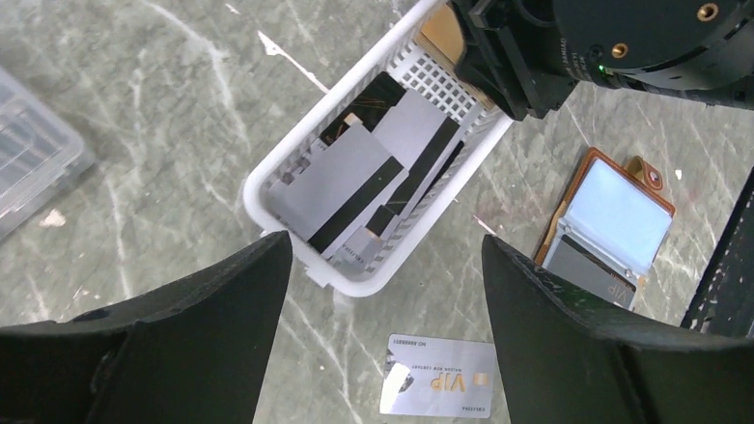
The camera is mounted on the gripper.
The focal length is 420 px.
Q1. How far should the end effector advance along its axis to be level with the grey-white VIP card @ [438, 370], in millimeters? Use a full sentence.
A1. Measured along the approach axis, the fingertips are short of the grey-white VIP card @ [438, 370] by 12 mm.

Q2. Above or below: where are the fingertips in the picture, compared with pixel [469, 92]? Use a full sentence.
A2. The fingertips appear below pixel [469, 92] in the picture.

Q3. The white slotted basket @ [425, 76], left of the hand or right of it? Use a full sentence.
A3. Measured against the claw, the white slotted basket @ [425, 76] lies right.

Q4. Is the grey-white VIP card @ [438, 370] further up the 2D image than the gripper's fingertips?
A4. No.

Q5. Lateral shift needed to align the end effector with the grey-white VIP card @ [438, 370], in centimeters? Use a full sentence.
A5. The lateral offset of the grey-white VIP card @ [438, 370] from the gripper fingertips is 3.3 cm right.

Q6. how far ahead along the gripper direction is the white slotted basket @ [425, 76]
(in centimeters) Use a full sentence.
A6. The forward offset of the white slotted basket @ [425, 76] from the gripper's fingertips along the gripper's pointing direction is 20.4 cm.

